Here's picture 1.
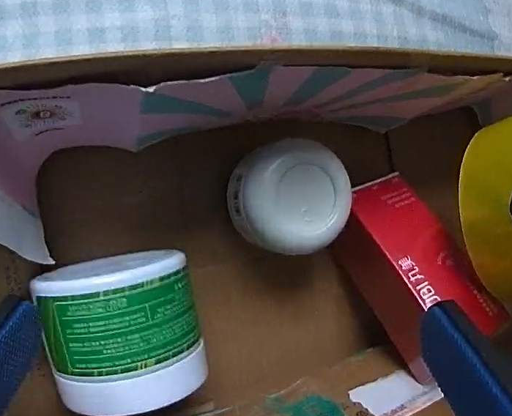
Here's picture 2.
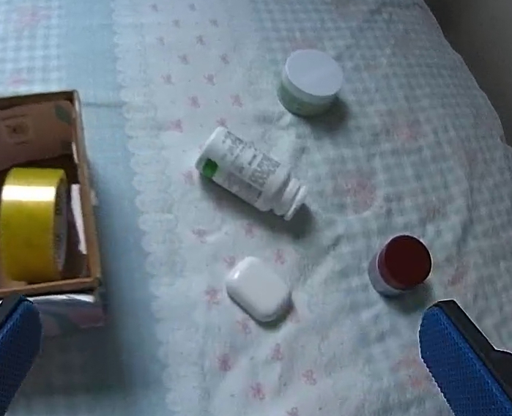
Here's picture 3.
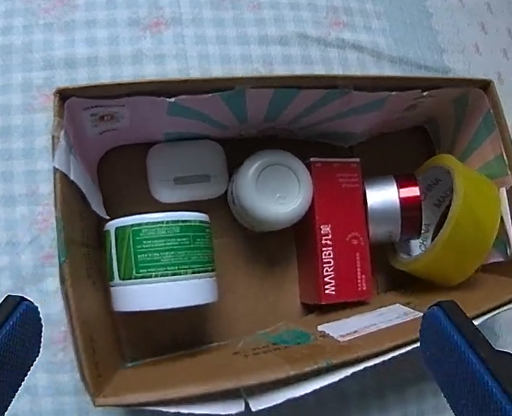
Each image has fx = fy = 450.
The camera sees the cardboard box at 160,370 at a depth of 25.5 cm.
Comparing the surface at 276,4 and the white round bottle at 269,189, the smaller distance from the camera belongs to the white round bottle at 269,189.
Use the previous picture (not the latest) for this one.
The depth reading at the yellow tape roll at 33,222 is 29.7 cm.
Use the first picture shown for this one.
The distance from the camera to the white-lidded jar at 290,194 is 20.3 cm.
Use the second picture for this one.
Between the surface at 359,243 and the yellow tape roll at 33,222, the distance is 30.8 cm.
